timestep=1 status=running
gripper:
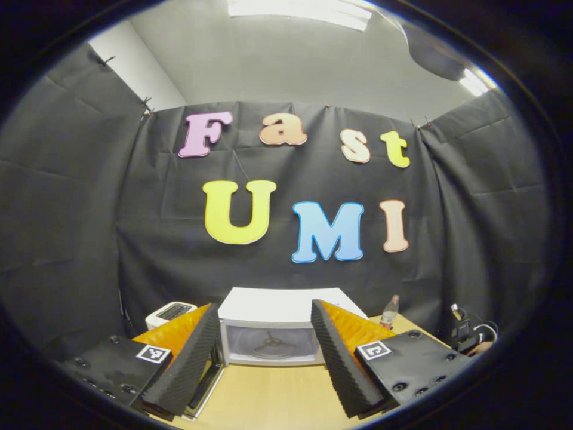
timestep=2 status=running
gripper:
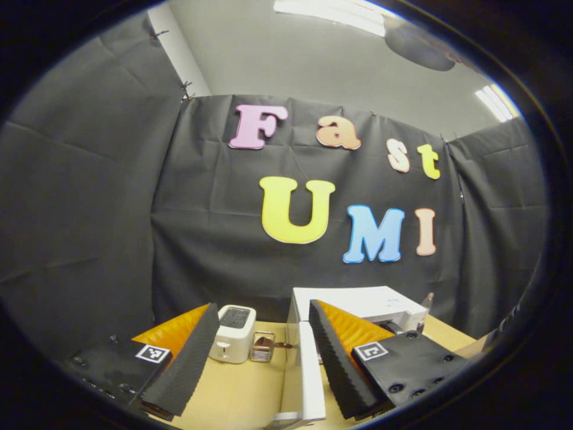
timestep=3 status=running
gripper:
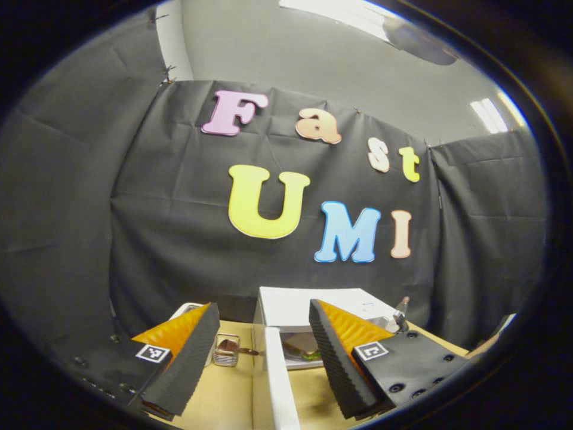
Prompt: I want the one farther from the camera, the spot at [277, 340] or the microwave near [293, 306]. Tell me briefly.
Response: The microwave near [293, 306] sits farther back.

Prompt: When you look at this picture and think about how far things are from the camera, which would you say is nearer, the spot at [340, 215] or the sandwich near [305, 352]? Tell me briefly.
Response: I'd say the sandwich near [305, 352].

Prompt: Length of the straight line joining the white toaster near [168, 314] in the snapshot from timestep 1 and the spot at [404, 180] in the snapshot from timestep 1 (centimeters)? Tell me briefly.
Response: About 139.4 cm, straight-line.

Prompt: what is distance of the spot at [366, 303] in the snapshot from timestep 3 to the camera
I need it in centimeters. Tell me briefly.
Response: Depth: 54.1 cm.

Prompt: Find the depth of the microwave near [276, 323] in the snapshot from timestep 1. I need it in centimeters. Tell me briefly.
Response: Maybe 42.2 cm.

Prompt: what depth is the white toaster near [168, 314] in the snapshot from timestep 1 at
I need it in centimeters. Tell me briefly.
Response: About 48.8 cm from the camera.

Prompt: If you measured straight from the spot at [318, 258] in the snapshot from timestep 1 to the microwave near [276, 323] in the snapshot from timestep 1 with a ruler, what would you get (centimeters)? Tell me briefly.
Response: Straight line: 48.0 cm.

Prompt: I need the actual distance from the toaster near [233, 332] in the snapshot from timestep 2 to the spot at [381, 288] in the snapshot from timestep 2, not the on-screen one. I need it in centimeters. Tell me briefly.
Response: Roughly 60.6 cm.

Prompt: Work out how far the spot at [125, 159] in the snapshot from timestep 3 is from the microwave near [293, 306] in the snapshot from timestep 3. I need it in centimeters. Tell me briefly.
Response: approx 92.8 cm

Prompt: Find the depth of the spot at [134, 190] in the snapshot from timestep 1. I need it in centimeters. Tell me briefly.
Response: That's 76.4 cm.

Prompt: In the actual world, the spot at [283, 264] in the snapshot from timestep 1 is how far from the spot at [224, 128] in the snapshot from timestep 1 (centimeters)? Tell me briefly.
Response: 87.1 cm or so.

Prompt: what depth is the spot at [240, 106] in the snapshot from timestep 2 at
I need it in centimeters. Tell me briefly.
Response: It's 92.5 cm away.

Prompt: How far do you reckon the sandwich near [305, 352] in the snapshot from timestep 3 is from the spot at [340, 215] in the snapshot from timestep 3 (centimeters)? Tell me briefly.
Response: Estimated: 68.0 cm.

